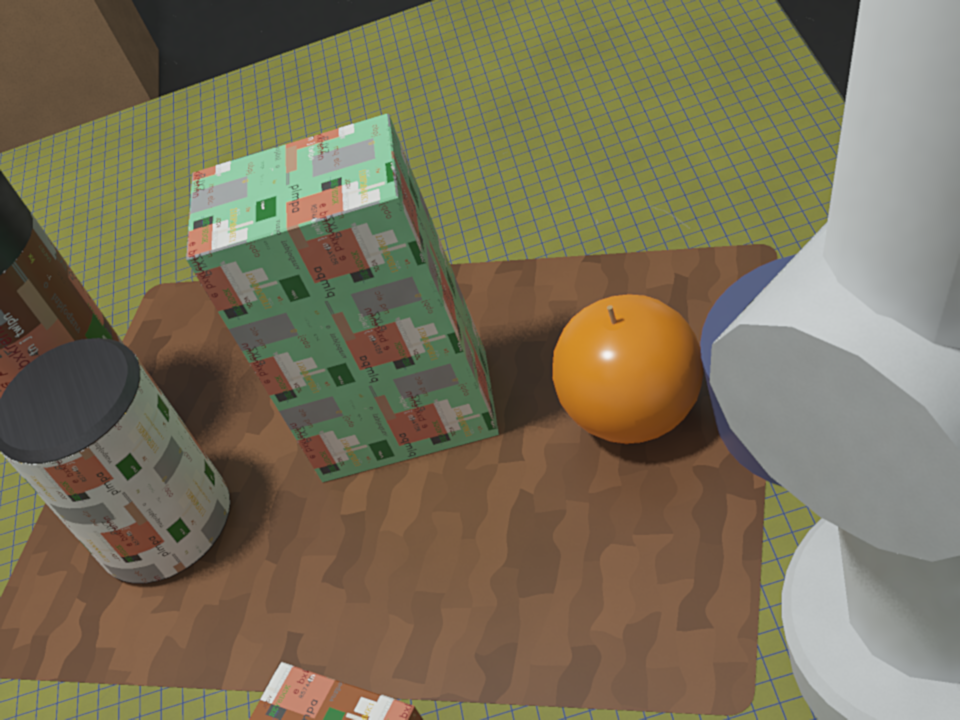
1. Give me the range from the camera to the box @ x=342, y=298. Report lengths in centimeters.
56.7 cm
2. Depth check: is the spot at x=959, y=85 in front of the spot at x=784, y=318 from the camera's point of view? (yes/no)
yes
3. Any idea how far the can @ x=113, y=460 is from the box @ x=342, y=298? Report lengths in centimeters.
12.8 cm
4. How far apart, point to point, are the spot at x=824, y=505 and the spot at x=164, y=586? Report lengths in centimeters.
36.9 cm
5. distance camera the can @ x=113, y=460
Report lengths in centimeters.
57.8 cm
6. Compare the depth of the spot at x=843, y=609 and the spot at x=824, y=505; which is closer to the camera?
the spot at x=824, y=505
